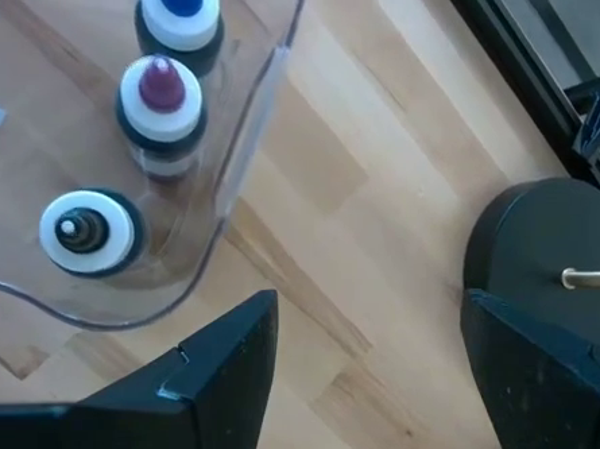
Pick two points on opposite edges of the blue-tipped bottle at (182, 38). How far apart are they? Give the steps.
True size ≈ 3.3 cm
Edges: (138, 38), (223, 38)
Size in pixels = 223 − 138 = 85 px
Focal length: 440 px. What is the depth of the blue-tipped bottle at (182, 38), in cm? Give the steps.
Distance = focal length × true size / size in pixels = 440 × 3.3 / 85 = 17.1 cm
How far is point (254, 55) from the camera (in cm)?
26.6
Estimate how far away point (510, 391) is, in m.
0.08
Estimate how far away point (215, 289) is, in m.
0.26
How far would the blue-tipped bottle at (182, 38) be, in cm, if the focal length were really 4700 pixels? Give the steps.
Distance = focal length × true size / size in pixels = 4700 × 3.3 / 85 = 182.5 cm
